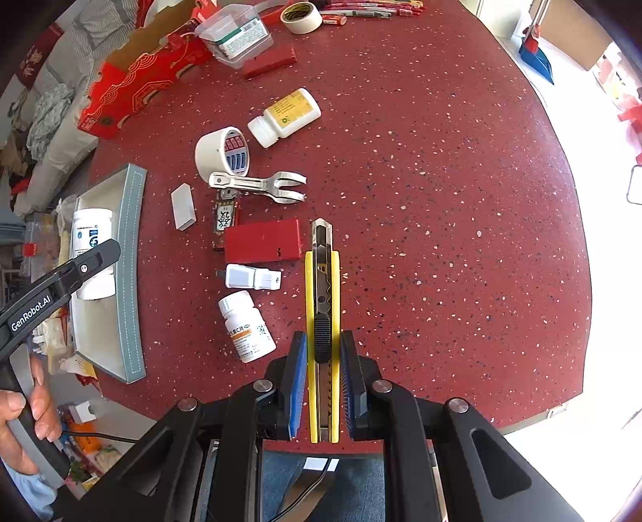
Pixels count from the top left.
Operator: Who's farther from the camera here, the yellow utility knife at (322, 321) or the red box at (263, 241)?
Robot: The red box.
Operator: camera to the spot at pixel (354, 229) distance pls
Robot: About 204 millimetres.
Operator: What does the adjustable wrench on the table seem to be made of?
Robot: It seems to be made of metal.
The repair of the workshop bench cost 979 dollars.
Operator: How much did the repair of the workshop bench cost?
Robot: 979 dollars
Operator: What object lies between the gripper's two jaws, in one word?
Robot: Knife
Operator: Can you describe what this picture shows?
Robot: A gripper is positioned around a yellow utility knife on a speckled dark red table scattered with bottles, tape, a wrench and boxes.
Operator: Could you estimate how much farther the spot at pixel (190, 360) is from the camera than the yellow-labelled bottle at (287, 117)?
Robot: About 55 millimetres.
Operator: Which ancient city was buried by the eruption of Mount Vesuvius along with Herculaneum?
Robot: Pompeii
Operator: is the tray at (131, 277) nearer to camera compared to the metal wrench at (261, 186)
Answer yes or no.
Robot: No.
